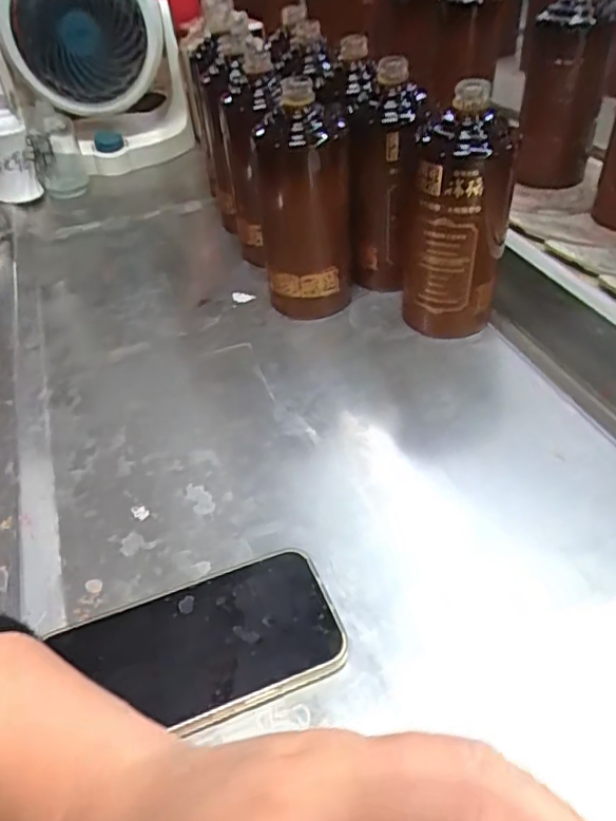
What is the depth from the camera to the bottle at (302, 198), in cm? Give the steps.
Edge pixels: (299, 77), (303, 320)
Actual size across the view ≈ 22.1 cm
Size in pixels = √((303 - 299)² + (320 - 77)²) = 243 px
Focal length ≈ 590 px
Distance from the camera = focal length · actual size / size in pixels = 590 · 22.1 / 243 = 53.7 cm
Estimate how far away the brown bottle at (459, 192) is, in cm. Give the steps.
Edge pixels: (474, 79), (445, 338)
Actual size across the view ≈ 21.6 cm
Size in pixels = √((474 - 445)² + (338 - 79)²) = 261 px
Distance from the camera = focal length · actual size / size in pixels = 590 · 21.6 / 261 = 48.8 cm
